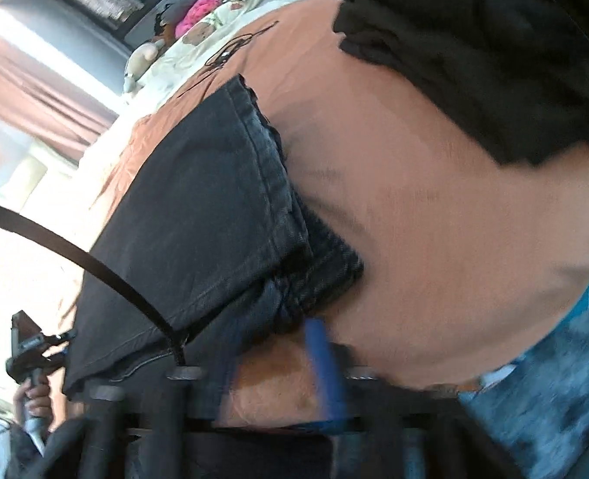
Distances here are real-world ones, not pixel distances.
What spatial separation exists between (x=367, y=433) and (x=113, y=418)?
6.5 cm

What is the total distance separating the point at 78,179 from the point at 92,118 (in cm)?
42.9

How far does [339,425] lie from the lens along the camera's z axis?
59 mm

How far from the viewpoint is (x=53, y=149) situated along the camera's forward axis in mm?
1053

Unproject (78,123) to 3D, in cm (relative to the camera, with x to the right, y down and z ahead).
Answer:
(-133.7, -75.7, 119.7)

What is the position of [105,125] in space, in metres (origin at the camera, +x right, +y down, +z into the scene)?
(-1.152, -0.729, 1.283)

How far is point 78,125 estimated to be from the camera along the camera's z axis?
1.202 m

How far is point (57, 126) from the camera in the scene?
1.124 metres

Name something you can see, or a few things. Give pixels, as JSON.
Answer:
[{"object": "stitched hems", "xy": [277, 205]}]

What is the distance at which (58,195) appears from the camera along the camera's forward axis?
99.0cm

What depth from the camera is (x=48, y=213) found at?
2.957 feet

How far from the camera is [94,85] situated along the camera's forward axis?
1.068 meters

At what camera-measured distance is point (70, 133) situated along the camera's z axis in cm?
120.0

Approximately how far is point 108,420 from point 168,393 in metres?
0.020

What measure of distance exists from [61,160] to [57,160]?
0.107 ft
